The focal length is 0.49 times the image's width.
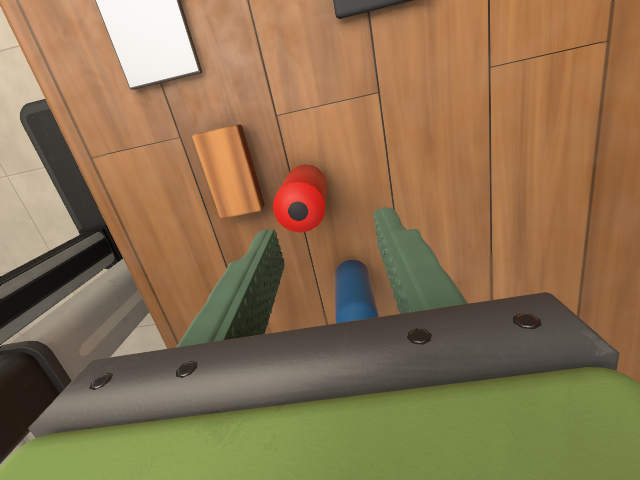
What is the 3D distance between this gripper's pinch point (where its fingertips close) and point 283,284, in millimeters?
375

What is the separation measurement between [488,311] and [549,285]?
0.575 m

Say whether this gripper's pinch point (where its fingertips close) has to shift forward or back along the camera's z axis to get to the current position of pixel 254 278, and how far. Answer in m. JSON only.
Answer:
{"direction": "back", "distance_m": 0.051}

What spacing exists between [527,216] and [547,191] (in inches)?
1.68

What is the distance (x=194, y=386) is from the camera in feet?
0.217

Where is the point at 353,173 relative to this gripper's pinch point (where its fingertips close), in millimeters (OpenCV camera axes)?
(44, -95, 285)

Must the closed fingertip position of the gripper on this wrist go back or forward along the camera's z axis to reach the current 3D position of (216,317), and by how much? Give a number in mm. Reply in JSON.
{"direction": "back", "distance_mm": 78}

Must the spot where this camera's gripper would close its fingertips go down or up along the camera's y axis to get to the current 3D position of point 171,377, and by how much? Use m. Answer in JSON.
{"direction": "down", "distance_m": 0.030}

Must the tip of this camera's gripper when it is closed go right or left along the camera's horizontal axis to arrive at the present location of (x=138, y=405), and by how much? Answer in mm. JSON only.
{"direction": "left", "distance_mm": 40}

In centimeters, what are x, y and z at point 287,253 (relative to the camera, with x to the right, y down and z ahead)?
(-5.2, 2.2, 52.4)

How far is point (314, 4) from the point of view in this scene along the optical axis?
39.4cm

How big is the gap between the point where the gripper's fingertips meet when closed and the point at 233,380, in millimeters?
125

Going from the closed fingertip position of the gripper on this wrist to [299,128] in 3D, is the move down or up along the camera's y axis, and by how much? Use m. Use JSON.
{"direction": "up", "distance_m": 0.153}

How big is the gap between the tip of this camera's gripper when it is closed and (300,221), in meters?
0.181

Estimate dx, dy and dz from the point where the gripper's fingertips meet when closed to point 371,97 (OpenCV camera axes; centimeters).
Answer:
(6.4, -18.7, 24.6)

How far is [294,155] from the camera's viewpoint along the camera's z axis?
1.522 feet

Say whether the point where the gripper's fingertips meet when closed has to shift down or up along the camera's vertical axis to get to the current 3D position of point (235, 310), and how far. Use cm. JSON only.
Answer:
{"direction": "down", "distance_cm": 2.5}

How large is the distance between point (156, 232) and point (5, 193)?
4.412ft

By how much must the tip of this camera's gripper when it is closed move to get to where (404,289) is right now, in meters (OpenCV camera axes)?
(0.022, 0.016, -0.083)

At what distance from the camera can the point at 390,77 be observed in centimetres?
42.1
